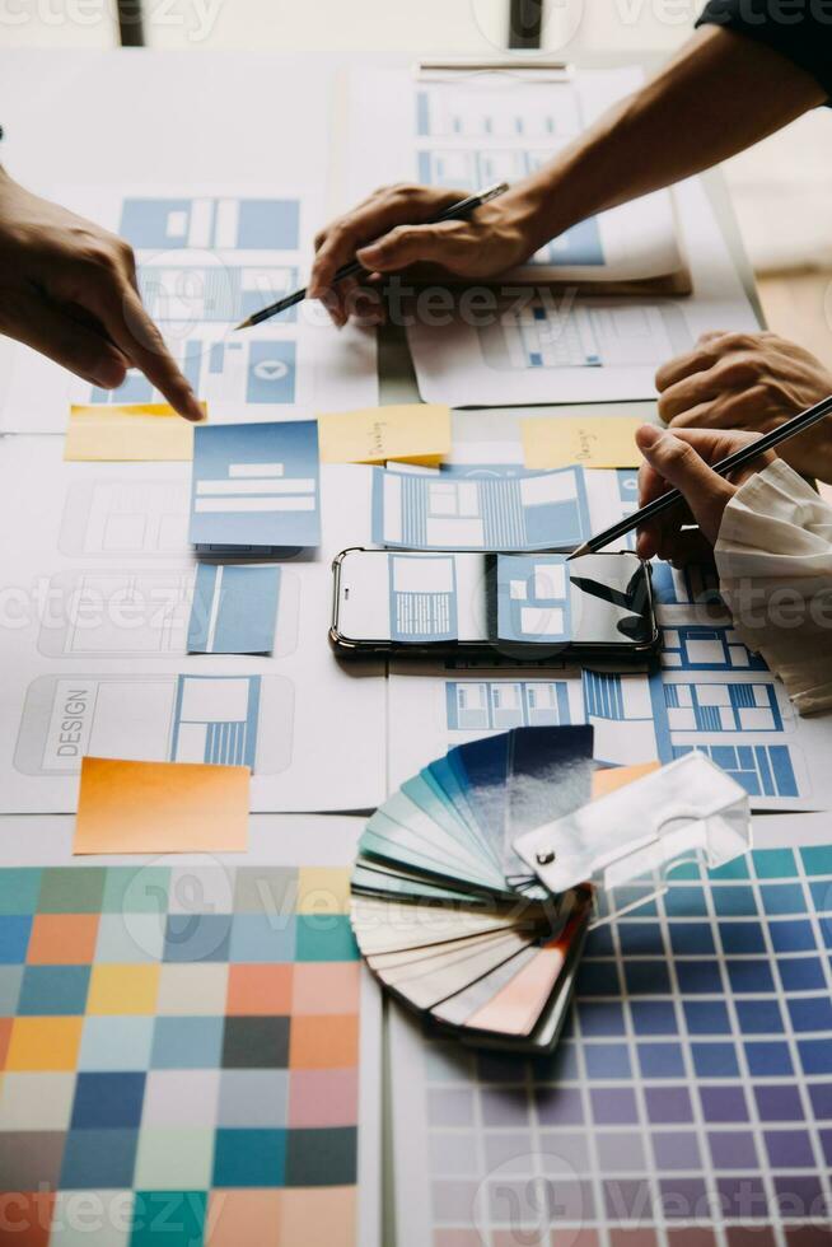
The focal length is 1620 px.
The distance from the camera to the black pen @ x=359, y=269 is 913mm.
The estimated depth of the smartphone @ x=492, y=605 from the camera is 785mm.
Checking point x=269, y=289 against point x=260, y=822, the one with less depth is point x=260, y=822.
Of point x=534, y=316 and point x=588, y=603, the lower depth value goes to point x=588, y=603.
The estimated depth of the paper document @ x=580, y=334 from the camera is 916mm.
